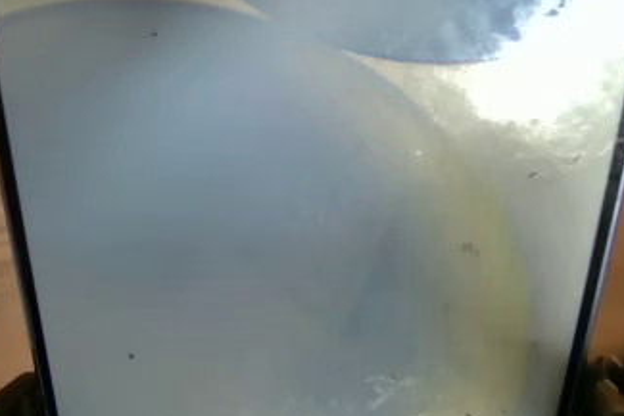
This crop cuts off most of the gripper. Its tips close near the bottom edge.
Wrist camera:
which direction should the robot hand go, and how much, to face the phone at (x=315, y=37) straight on
Give it in inches.
Right by 0.2 inches, then up by 2.2 inches.
What's the depth of the phone at (x=315, y=37) in this frame in inches?
2.8 inches.
